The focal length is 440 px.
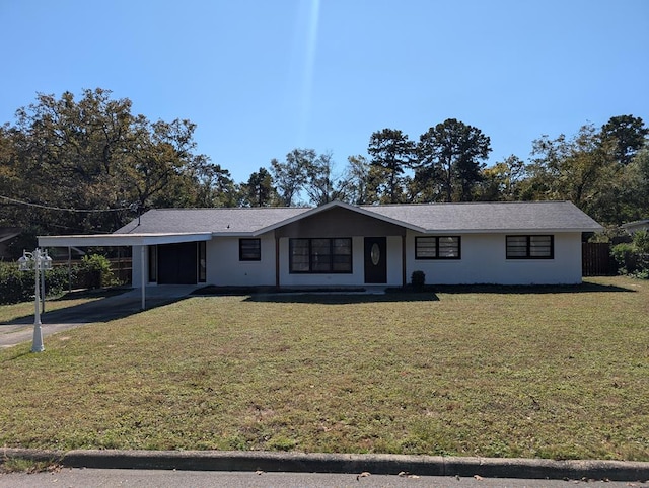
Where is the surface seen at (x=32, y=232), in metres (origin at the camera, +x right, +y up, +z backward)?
(-20.84, 0.83, -31.70)

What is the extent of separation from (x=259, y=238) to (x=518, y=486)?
614 inches

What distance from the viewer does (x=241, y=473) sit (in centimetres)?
362

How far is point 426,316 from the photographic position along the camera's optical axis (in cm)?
1029

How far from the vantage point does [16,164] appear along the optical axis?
105ft

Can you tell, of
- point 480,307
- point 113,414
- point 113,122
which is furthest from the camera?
point 113,122

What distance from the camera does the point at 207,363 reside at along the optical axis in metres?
6.46

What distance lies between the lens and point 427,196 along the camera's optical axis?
49094 millimetres

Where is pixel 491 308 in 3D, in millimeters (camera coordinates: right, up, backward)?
(4261, -1645, -11328)

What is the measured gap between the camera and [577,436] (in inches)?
154

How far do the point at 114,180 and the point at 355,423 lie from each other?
107 feet

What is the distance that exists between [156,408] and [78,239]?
9.89 m

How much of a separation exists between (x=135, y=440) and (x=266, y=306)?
858 cm

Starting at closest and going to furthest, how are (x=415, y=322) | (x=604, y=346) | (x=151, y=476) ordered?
(x=151, y=476)
(x=604, y=346)
(x=415, y=322)

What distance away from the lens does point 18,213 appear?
32.0 m

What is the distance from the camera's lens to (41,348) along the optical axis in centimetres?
756

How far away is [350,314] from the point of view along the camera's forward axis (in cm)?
1083

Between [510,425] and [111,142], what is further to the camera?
[111,142]

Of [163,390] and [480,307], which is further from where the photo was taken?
[480,307]

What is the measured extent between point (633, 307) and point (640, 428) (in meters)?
8.57

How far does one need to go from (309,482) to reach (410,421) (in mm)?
1260

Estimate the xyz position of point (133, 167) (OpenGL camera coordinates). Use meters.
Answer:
(-15.34, 6.14, -35.59)
